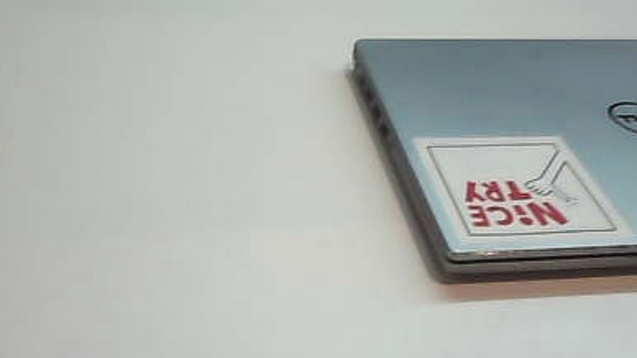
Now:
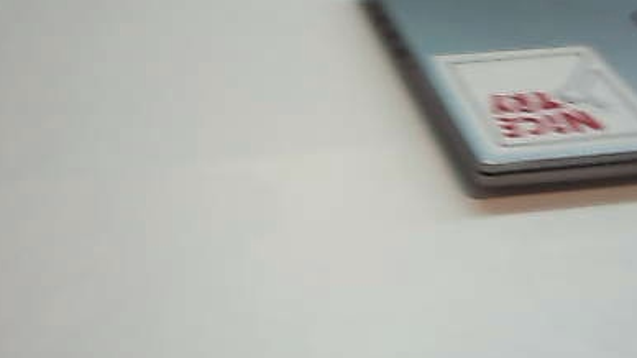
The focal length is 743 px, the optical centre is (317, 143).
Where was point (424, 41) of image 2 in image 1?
[405, 122]
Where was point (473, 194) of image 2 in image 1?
[441, 279]
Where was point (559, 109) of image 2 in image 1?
[527, 199]
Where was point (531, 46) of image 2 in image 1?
[506, 133]
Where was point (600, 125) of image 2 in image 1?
[563, 218]
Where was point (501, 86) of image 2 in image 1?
[475, 173]
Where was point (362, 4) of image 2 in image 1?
[351, 76]
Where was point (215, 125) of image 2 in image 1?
[202, 192]
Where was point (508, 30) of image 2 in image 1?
[486, 115]
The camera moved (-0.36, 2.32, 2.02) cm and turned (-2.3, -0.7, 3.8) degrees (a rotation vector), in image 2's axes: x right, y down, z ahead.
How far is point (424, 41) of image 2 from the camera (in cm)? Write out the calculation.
Match in image 1: (405, 122)
Lens distortion: small
With the camera's turn undone = (405, 122) rotated by (2.3, 0.7, -3.8) degrees = (412, 86)
Parallax in y = 86 − 41 = 45 px
Pixels from centre = 86 − 143 = -57 px
Depth = (focal length × move down − pixels from centre × move ahead) ÷ parallax = (743 × 2.32 − (-57) × 2.02) ÷ 45 = (1723.76 − (-115.14)) ÷ 45 = 1838.9 ÷ 45 = 40.9 cm
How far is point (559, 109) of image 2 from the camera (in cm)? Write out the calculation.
Match in image 1: (527, 199)
Lens distortion: small
With the camera's turn undone = (527, 199) rotated by (2.3, 0.7, -3.8) degrees = (539, 155)
Parallax in y = 155 − 109 = 46 px
Pixels from centre = 155 − 143 = 12 px
Depth = (focal length × move down − pixels from centre × move ahead) ÷ parallax = (743 × 2.32 − 12 × 2.02) ÷ 46 = (1723.76 − 24.24) ÷ 46 = 1699.52 ÷ 46 = 36.9 cm
